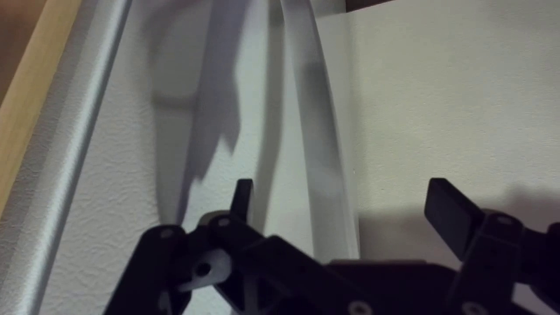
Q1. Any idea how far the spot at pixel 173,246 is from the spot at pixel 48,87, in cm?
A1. Roughly 13.6 centimeters.

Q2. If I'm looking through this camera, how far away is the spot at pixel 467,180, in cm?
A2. The camera is 84.3 centimeters from the spot at pixel 467,180.

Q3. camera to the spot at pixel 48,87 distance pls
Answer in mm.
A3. Looks like 176 millimeters.

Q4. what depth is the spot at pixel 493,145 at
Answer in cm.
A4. That's 85.6 centimeters.

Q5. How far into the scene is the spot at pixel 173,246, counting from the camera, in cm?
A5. It's roughly 10.2 centimeters from the lens.

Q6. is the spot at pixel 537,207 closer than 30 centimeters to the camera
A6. No.

